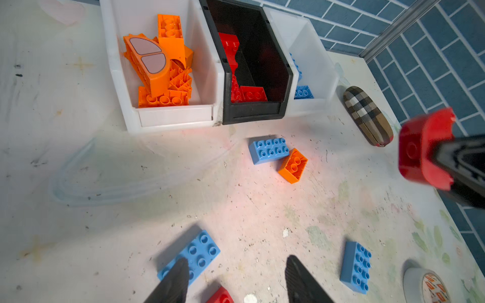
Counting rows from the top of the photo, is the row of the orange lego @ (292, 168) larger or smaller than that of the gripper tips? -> smaller
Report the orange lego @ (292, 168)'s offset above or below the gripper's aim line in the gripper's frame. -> 5.3 cm down
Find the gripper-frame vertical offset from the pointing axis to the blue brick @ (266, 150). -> 2.2 cm down
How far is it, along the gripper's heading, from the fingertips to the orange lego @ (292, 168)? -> 19.3 cm
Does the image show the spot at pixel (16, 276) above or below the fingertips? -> below
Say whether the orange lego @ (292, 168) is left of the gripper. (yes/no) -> no
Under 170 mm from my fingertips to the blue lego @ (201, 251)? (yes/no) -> yes
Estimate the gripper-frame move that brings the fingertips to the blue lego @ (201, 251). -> 4.1 cm left, 8.6 cm down, 6.8 cm forward
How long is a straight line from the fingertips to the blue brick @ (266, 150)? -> 20.0 cm
